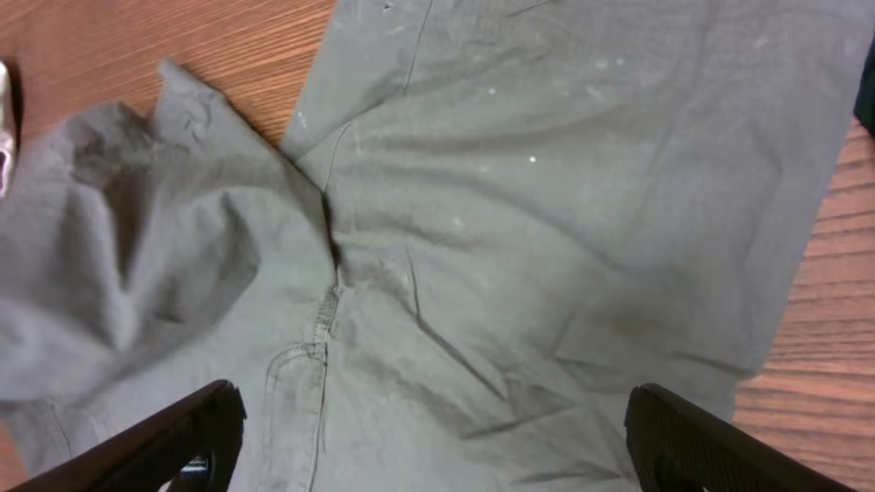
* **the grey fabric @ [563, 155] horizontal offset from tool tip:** right by 3 in
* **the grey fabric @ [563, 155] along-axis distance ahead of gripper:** 7 in
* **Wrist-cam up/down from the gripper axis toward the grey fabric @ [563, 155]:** up
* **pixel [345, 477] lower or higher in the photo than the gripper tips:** lower
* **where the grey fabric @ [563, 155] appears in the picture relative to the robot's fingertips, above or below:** above
